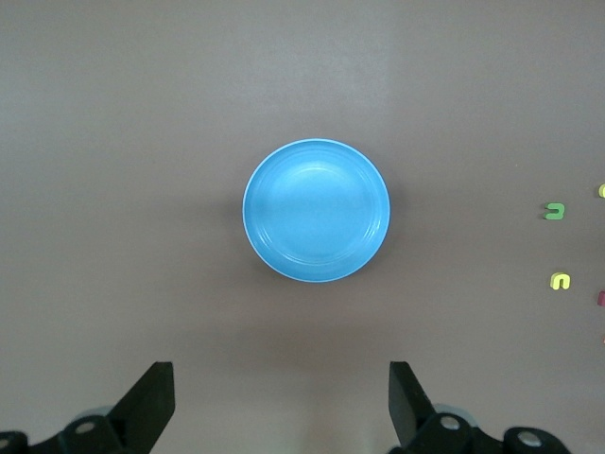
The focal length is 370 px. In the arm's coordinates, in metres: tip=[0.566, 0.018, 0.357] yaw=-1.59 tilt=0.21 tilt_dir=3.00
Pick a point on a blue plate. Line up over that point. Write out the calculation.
Blue plate: pixel (317, 211)
Where the gripper would land: (303, 201)
Offset right in the picture ≈ 0.018 m
Offset up in the picture ≈ -0.015 m
Picture right, in the arm's axes = (cos(yaw), sin(yaw)) = (cos(-1.59), sin(-1.59)) = (-0.019, -1.000)
Picture up, in the arm's axes = (-sin(yaw), cos(yaw)) = (1.000, -0.019)
Move = offset right × picture right + offset up × picture up = 0.018 × (-0.019, -1.000) + (-0.015) × (1.000, -0.019) = (-0.015, -0.018) m
Goal = tip + move = (0.566, 0.018) + (-0.015, -0.018) = (0.551, 0.000) m
Distance to move = √((-0.015)² + (-0.018)²) = 0.023 m
Lined up before moving (within 0.02 m)? 0.023 ≥ 0.02, so no
